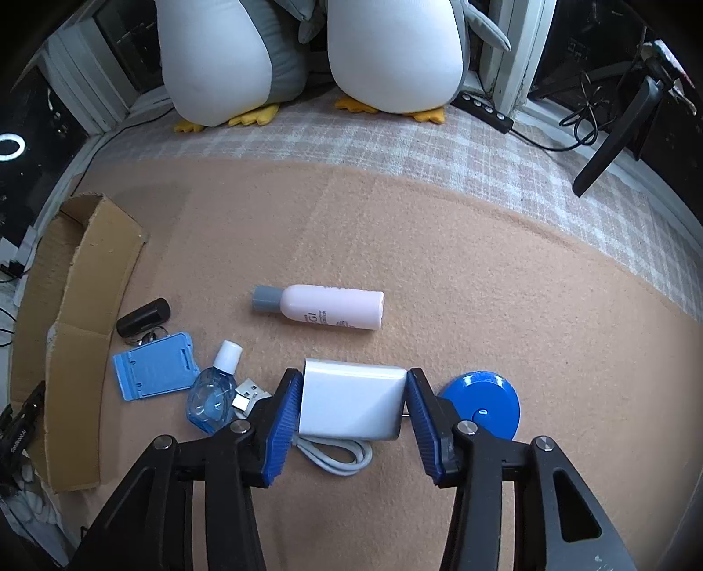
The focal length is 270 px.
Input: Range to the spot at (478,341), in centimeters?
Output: I'd say 14.3 centimeters.
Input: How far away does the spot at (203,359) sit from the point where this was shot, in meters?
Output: About 0.153 meters from the camera.
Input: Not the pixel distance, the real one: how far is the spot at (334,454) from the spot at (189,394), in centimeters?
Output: I get 9.3 centimeters.
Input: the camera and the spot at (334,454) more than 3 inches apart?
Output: yes
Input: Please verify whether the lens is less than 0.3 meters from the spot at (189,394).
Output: yes
